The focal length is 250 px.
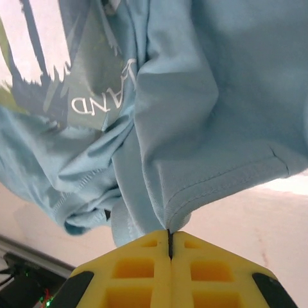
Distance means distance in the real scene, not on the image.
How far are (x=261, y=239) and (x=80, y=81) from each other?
174 millimetres

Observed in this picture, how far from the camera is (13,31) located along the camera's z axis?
5.95 inches

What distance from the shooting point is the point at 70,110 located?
181 mm

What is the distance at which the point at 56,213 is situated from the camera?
0.912ft

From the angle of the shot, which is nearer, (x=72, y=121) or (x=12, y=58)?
(x=12, y=58)

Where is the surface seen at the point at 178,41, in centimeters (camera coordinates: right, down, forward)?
(1.4, -6.4, 14.4)

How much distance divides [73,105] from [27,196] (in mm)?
228

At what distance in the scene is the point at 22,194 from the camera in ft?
1.168

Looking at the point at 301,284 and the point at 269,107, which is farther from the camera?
the point at 301,284

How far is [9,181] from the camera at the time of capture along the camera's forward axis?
1.176 feet

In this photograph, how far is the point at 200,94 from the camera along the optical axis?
146 millimetres

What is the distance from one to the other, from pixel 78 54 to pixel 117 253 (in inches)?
4.70

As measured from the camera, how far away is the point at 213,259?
0.226ft

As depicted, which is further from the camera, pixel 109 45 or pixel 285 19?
pixel 109 45

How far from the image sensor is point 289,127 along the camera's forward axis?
13.8 cm

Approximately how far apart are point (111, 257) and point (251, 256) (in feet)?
0.558

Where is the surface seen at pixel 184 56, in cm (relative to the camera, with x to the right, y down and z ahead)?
(1.8, -5.6, 14.5)

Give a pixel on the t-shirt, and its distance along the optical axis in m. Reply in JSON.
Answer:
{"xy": [235, 97], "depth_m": 0.149}
